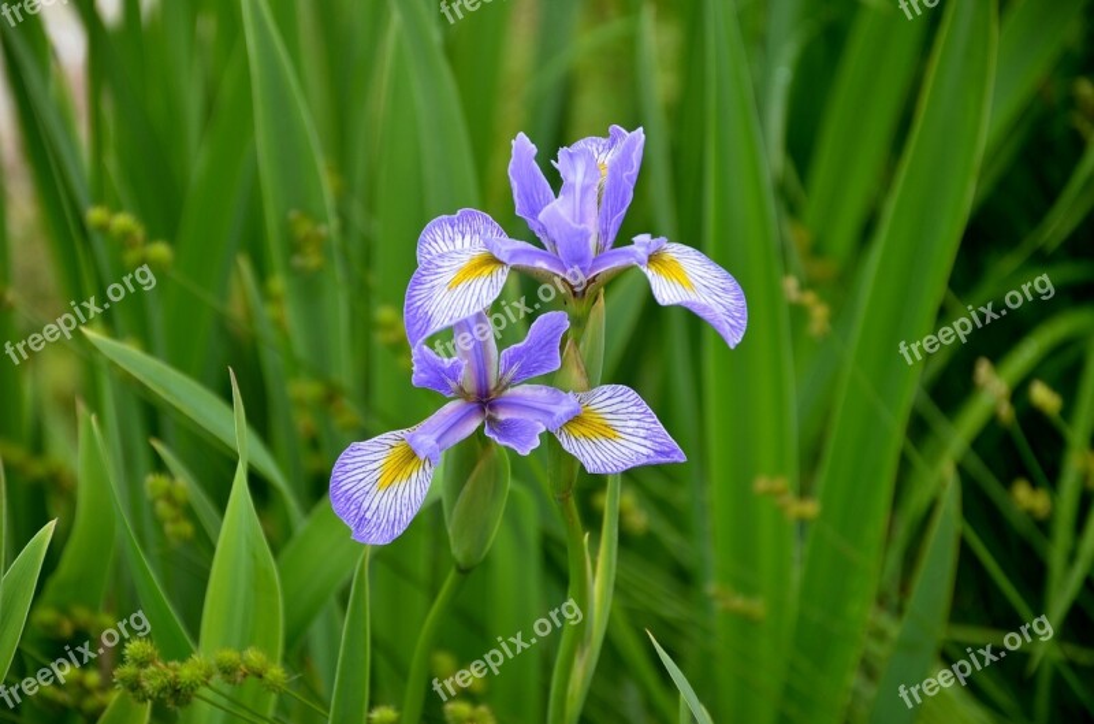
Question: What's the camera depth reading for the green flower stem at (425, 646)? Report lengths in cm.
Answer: 43.0

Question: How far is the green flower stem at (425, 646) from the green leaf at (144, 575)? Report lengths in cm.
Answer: 8.1

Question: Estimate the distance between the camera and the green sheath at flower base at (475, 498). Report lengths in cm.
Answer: 41.3

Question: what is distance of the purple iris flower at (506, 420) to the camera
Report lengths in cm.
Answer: 40.2

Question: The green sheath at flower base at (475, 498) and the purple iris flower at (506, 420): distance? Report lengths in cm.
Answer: 2.3

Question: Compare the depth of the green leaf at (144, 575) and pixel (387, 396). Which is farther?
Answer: pixel (387, 396)

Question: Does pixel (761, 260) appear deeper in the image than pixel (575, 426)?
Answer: Yes.

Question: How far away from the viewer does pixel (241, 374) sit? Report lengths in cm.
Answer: 66.8

